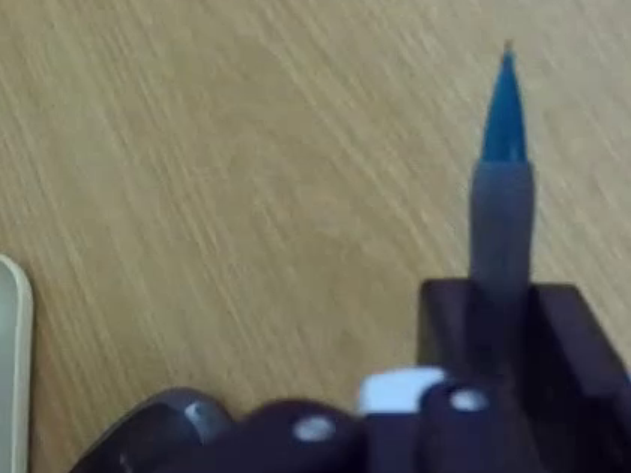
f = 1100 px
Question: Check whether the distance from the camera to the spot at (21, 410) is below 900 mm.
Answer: yes

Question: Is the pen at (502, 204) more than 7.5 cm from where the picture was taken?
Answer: yes

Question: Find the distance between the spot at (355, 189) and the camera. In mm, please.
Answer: Around 414 mm.

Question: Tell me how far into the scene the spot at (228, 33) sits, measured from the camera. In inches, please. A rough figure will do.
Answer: That's 18 in.

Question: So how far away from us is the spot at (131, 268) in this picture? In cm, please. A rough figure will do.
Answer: I'd estimate 47 cm.

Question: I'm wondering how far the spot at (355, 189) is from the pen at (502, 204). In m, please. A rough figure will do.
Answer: I'd say 0.26 m.

